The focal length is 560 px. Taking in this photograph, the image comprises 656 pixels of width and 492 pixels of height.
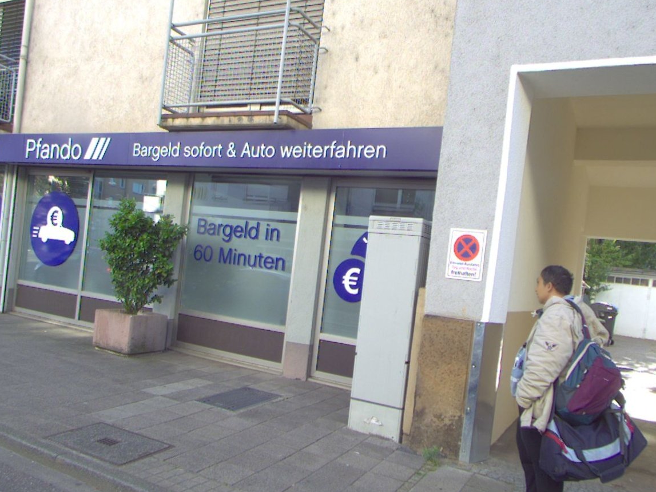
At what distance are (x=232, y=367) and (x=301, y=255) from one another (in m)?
1.69

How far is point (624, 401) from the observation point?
314 cm

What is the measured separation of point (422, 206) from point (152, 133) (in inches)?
163

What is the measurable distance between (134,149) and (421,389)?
17.2 ft

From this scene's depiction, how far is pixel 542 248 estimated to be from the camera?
6.88 meters

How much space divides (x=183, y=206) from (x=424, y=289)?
4203 millimetres

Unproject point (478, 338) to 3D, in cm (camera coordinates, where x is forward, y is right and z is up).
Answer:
(450, 120, -71)

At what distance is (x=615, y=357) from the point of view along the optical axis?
3194 millimetres

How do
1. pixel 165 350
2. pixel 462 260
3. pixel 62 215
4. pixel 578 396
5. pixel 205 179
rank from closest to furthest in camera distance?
pixel 578 396 → pixel 462 260 → pixel 165 350 → pixel 205 179 → pixel 62 215

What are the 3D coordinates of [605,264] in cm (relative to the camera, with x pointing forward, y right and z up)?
(2644, 1286, -86)

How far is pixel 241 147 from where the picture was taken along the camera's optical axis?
6.97 meters

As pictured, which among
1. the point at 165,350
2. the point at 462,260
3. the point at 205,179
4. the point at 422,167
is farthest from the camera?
the point at 205,179

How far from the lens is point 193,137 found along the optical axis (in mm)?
7311

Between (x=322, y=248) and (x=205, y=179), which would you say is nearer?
(x=322, y=248)

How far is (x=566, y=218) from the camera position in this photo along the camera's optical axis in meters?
9.25

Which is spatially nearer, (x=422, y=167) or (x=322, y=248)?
(x=422, y=167)

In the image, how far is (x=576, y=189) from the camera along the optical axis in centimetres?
1052

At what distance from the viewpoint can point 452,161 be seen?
477cm

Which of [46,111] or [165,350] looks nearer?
[165,350]

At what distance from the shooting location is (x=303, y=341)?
685 centimetres

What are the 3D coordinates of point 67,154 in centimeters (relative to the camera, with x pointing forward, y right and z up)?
(837, -384, 129)

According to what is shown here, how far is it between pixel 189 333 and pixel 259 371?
1.30m

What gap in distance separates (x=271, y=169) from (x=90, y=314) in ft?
13.4
